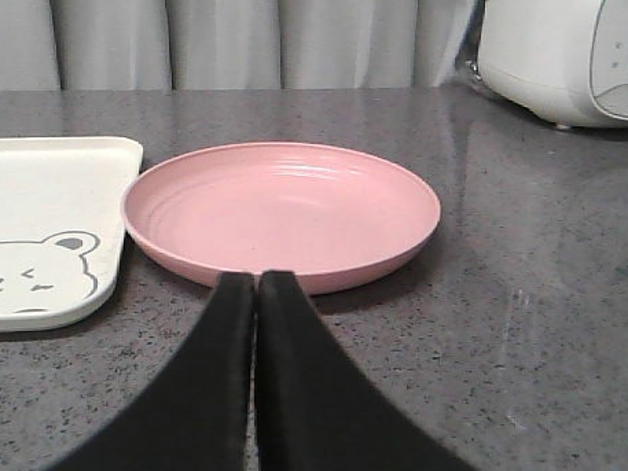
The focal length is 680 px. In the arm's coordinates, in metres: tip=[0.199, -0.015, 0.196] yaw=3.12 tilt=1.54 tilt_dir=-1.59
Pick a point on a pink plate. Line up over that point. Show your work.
Pink plate: pixel (279, 209)
Spot straight below the gripper: below the picture
Offset right in the picture ≈ 0.016 m
Offset up in the picture ≈ 0.312 m
Picture right, in the arm's axes = (cos(yaw), sin(yaw)) = (cos(3.12), sin(3.12)) = (-1.000, 0.022)
Picture up, in the arm's axes = (-sin(yaw), cos(yaw)) = (-0.022, -1.000)
Move = offset right · picture right + offset up · picture up = 0.016 · (-1.000, 0.022) + 0.312 · (-0.022, -1.000) = (-0.023, -0.312) m
New position = tip + move = (0.199, -0.015) + (-0.023, -0.312) = (0.176, -0.327) m
Distance to move = √((-0.023)² + (-0.312)²) = 0.313 m
Lined up before moving (within 0.02 m)? 0.313 ≥ 0.02, so no
